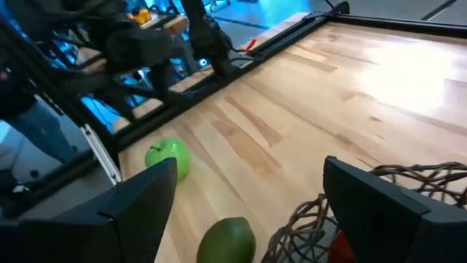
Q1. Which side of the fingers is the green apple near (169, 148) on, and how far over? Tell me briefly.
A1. 12.9 cm left or so.

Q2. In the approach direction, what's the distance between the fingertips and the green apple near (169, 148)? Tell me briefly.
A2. Something like 30.8 cm.

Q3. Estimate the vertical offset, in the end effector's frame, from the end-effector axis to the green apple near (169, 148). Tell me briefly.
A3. Move the gripper 12.9 cm down.

